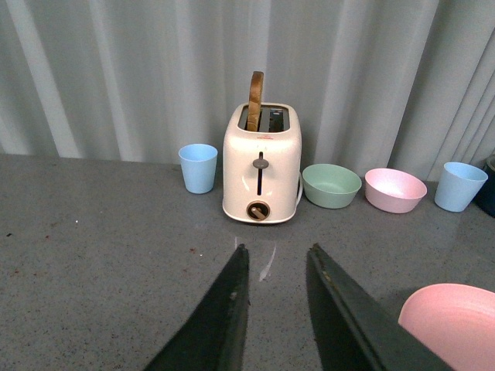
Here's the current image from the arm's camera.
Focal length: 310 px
Q: Is the cream toaster at (261, 158) on the gripper's line, within 2 inches?
A: No.
Q: Straight-line distance, gripper fingertips to the pink plate at (449, 316), in inches?
A: Approx. 16.8 inches.
Q: In the approach direction, what's the distance between the fingertips and the cream toaster at (261, 158), in inches?
A: Approx. 13.9 inches.
